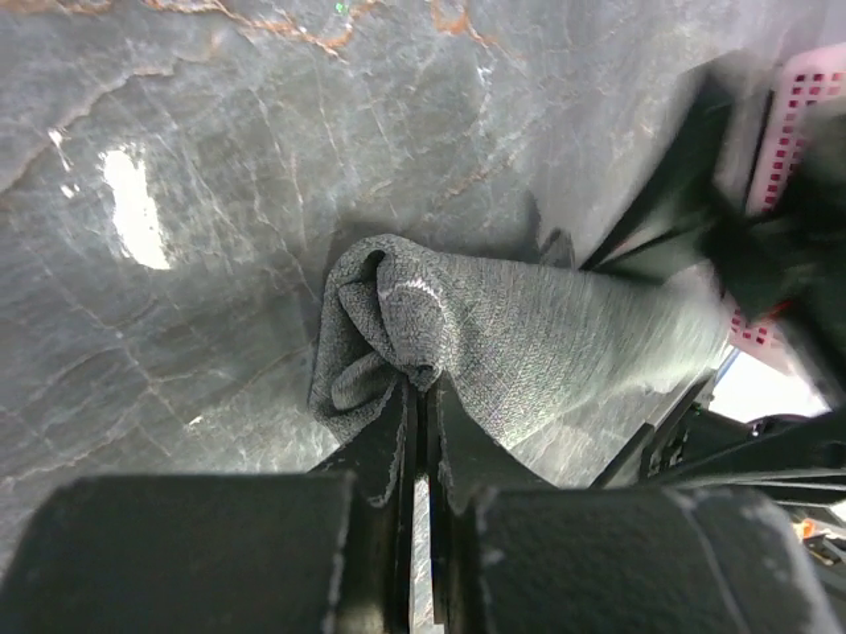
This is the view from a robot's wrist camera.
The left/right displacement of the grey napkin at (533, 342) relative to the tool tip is 4 centimeters to the right.
